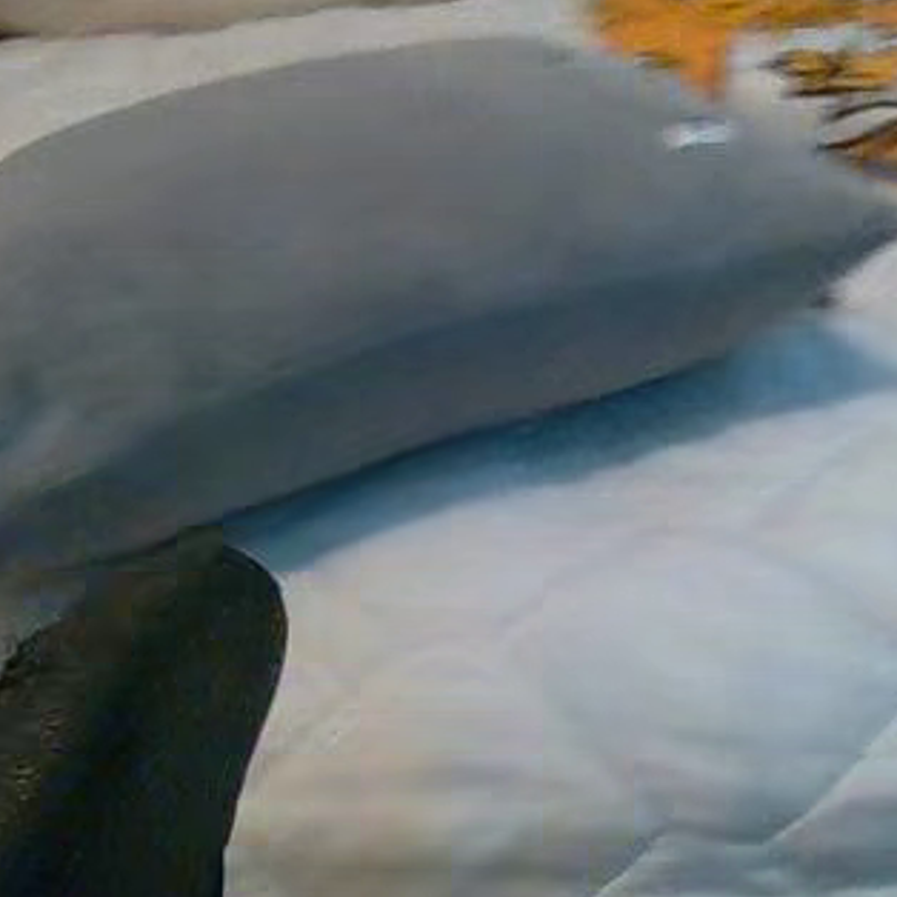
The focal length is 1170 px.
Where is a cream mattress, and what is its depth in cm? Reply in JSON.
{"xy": [641, 718], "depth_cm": 37.8}
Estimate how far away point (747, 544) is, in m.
0.42
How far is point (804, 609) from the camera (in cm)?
39.7
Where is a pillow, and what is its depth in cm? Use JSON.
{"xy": [229, 295], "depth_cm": 36.7}
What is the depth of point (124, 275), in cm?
36.3
